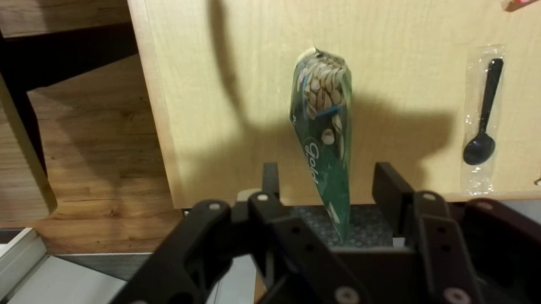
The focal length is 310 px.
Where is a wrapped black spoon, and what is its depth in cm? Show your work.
Position in the image: (483, 131)
Opposite edges: (465, 118), (498, 120)
Apparent size = √((498 - 465)² + (120 - 118)²) = 33 px
Physical size ≈ 4.2 cm
Depth = focal length × physical size / apparent size = 310 × 4.2 / 33 = 39.5 cm
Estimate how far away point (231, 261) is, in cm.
12.1
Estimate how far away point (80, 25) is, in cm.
107.5
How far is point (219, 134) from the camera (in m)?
0.408
